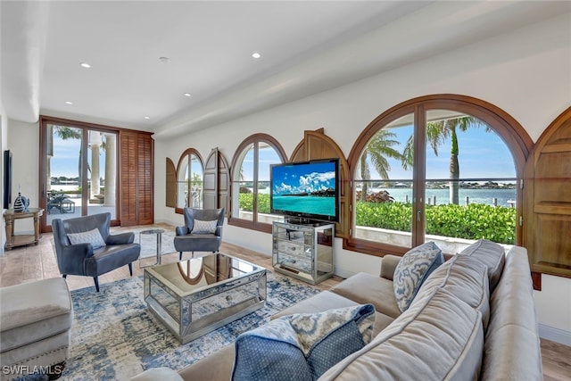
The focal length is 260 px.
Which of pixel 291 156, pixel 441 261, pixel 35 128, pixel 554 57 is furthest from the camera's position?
pixel 35 128

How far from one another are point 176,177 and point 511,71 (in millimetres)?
7498

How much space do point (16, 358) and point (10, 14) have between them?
266 centimetres

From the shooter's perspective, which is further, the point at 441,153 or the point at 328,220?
the point at 328,220

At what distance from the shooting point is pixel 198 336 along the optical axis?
2.16 m

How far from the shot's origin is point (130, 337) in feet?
7.08

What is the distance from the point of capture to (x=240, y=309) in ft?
8.20

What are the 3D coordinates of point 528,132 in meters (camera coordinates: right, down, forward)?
(2.18, -0.52, 2.31)

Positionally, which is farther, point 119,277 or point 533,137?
point 119,277

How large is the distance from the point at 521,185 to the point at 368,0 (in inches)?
86.3

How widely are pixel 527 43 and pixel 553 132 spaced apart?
33.0 inches

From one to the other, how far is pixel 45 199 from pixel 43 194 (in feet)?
0.37

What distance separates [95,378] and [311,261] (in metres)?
2.38

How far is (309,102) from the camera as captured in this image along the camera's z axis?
13.3 ft

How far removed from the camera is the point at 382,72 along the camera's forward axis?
126 inches

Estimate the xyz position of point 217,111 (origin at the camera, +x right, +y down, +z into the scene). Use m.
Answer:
(-1.32, -1.54, 5.00)

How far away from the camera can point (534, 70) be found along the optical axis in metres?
2.28

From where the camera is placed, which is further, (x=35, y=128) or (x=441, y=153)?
(x=35, y=128)

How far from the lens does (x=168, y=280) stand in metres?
2.42

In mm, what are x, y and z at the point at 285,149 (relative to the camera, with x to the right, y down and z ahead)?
(8, -703, 4418)

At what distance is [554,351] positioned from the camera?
2.07 metres

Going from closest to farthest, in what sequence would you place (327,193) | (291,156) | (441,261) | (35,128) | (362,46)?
1. (441,261)
2. (362,46)
3. (327,193)
4. (291,156)
5. (35,128)

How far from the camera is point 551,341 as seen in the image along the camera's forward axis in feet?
7.22
